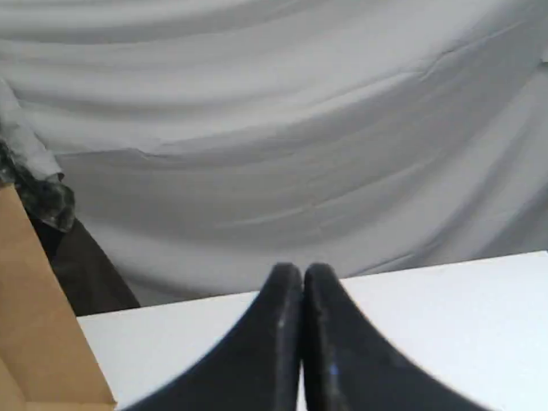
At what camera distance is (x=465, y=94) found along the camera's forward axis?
118.0 cm

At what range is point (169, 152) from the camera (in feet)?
4.040

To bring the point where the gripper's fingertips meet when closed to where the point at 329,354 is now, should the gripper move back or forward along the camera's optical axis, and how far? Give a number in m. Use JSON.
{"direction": "back", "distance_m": 0.045}

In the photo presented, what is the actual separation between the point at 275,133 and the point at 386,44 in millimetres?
319

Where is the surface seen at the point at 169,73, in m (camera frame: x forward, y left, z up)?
(1.163, 0.233, 0.296)

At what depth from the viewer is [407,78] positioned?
3.738 feet

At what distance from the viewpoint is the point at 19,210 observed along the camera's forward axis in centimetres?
49.7

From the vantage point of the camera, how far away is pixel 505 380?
50.6 centimetres

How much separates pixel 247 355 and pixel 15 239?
0.481 meters

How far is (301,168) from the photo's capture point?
4.124 feet

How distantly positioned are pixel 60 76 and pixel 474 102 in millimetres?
953

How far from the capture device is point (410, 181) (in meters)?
1.277

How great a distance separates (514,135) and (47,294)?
109.9cm

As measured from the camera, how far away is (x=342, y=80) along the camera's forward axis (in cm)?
115.5

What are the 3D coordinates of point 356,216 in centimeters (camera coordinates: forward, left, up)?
(132.3, -21.2, -2.7)

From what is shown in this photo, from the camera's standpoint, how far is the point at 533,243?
136.3 centimetres

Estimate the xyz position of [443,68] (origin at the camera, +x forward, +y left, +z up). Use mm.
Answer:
(1137, -382, 309)

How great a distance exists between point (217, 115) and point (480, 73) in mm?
613

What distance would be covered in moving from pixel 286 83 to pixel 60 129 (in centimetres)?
53.7

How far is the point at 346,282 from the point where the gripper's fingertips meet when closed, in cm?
64.7

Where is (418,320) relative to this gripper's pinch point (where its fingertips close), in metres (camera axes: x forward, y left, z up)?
(0.506, -0.168, -0.116)

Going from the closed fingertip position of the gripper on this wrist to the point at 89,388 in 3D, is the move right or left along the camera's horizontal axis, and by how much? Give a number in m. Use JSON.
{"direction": "left", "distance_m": 0.200}
